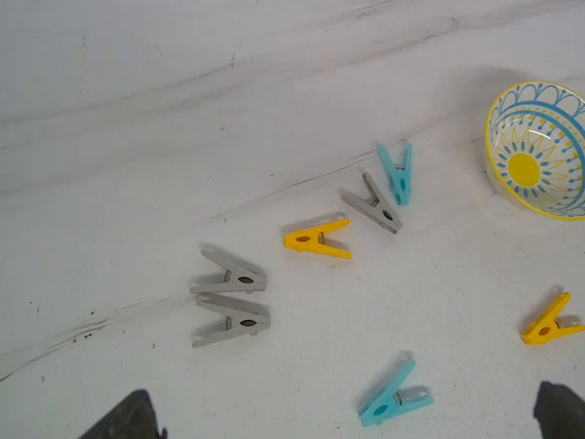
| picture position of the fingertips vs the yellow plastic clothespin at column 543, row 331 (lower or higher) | lower |
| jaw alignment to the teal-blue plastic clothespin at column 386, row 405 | 37 mm right and 176 mm down |
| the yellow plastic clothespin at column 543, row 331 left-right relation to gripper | right |
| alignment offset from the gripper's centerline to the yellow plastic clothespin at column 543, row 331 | 172 mm right and 160 mm down |
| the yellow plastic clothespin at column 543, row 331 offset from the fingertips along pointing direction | 172 mm |
